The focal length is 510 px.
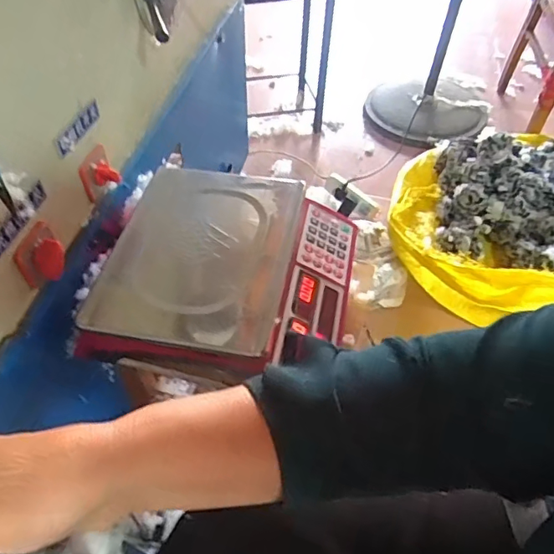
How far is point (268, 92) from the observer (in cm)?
187.2

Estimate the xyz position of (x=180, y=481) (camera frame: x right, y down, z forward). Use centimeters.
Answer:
(-4.8, 10.2, 25.9)

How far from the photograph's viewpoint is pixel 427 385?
29.8cm

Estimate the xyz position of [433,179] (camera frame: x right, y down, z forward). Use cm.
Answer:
(47.2, -29.6, 153.8)

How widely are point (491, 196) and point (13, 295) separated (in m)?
1.21

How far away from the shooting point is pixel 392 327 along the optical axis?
127.3cm

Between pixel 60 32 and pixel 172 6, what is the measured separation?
31.7 cm

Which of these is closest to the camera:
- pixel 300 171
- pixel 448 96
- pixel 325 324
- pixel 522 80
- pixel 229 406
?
pixel 229 406

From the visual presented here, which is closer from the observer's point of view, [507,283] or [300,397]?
[300,397]

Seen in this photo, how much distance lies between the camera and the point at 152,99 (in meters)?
0.81

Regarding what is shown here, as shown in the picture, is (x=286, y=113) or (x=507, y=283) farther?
(x=286, y=113)

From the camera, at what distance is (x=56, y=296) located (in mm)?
623

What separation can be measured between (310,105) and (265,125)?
0.23m

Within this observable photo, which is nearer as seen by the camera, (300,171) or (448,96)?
(300,171)

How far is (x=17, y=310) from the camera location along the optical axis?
1.855 feet

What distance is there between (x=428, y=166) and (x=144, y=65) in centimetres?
100.3

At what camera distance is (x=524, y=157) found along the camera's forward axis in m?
1.44

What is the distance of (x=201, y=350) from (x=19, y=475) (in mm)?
352

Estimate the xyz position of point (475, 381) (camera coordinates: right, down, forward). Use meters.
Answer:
(0.110, 0.058, 0.286)

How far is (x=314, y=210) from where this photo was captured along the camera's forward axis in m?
0.75

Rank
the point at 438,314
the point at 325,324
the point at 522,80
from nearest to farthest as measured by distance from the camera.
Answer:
the point at 325,324 → the point at 438,314 → the point at 522,80

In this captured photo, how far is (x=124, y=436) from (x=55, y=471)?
33mm

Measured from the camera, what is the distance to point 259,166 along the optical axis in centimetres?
156.8
